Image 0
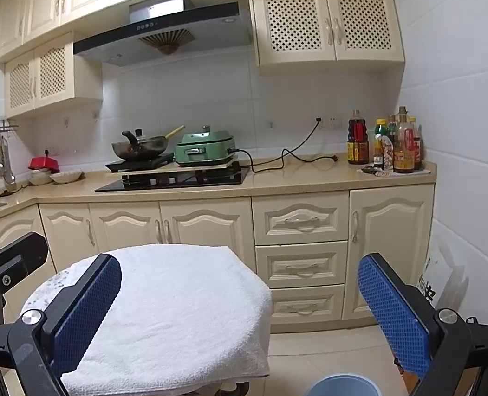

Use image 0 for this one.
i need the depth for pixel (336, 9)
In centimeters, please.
116.6 cm

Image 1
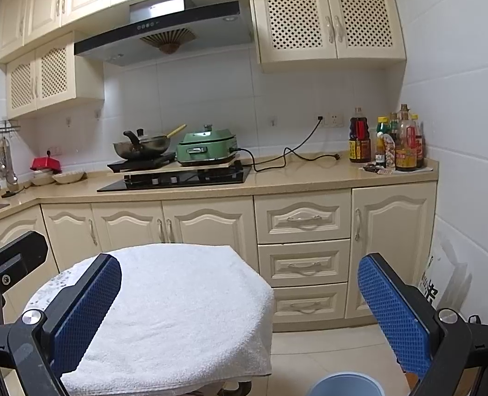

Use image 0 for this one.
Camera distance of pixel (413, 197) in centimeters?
108.7 cm

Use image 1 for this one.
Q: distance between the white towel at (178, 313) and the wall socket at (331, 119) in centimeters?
144.8 cm

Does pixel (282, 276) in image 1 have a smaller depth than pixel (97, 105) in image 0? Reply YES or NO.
YES

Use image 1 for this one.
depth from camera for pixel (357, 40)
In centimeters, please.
118.7 cm

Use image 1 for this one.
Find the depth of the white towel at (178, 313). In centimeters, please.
51.8 cm

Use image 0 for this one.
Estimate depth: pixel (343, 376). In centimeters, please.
77.9 cm

